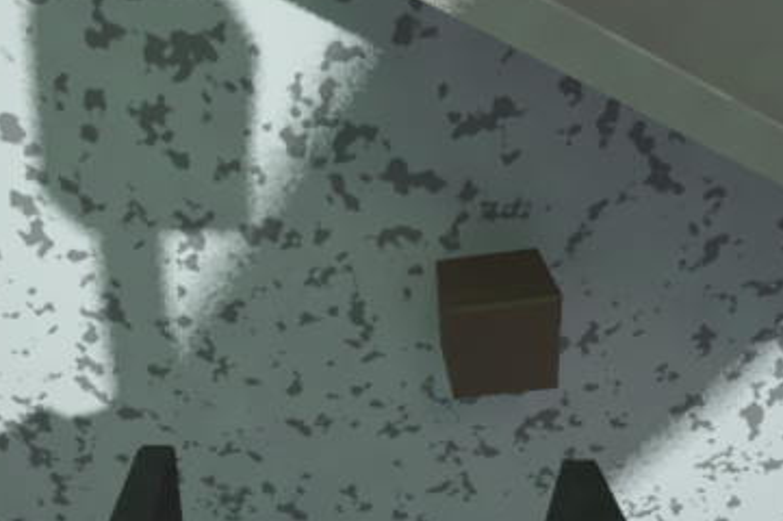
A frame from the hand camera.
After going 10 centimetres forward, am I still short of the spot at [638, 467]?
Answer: No
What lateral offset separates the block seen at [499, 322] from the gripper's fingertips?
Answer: Around 3.4 centimetres to the right.
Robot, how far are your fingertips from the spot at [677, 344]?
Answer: Roughly 12.5 centimetres.
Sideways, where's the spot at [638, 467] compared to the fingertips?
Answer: Estimate: 9.6 centimetres to the right.
